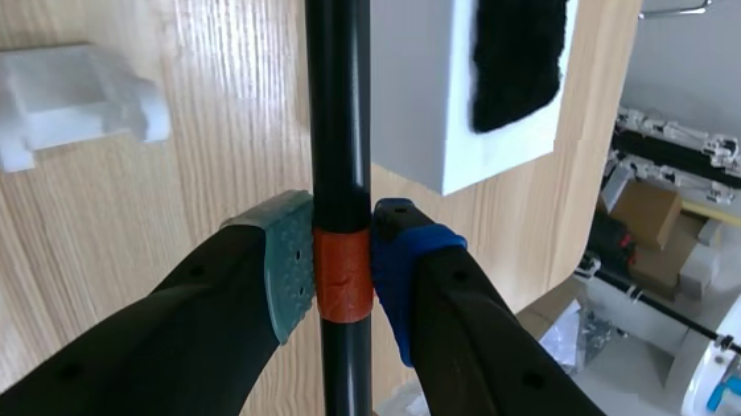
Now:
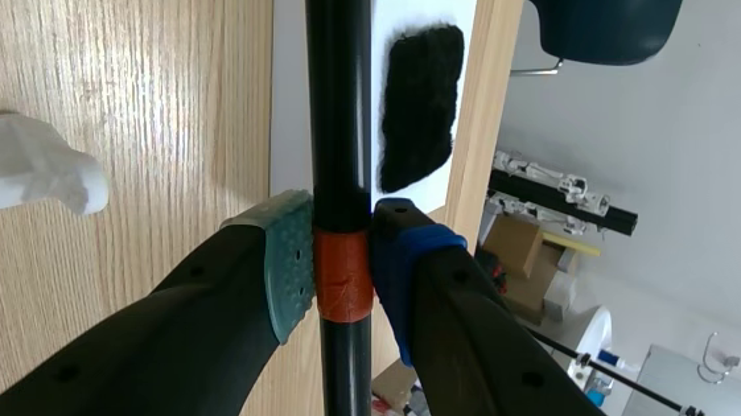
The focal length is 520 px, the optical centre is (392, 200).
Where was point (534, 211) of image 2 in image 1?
[671, 177]
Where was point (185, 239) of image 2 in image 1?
[269, 180]
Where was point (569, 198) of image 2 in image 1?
[716, 162]
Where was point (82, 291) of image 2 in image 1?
[169, 227]
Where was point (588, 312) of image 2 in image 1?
[733, 290]
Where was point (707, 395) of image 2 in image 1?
out of view
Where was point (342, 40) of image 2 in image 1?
moved
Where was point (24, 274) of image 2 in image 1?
[113, 206]
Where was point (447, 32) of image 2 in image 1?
out of view
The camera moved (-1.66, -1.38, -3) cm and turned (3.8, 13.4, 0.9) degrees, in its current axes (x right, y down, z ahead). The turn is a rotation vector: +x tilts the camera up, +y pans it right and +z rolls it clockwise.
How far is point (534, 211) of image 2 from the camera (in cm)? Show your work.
In image 1: (671, 177)
Lens distortion: small
Without the rotation = (671, 177) rotated by (-3.8, -13.4, -0.9) degrees = (529, 209)
Parallax in x = 529 - 534 = -5 px, too small to triangulate
Estimated depth ≈ 202.6 cm
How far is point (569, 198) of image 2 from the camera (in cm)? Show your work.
In image 1: (716, 162)
Lens distortion: small
Without the rotation = (716, 162) rotated by (-3.8, -13.4, -0.9) degrees = (565, 195)
Parallax in x = 565 - 569 = -4 px, too small to triangulate
Estimated depth ≈ 178.9 cm
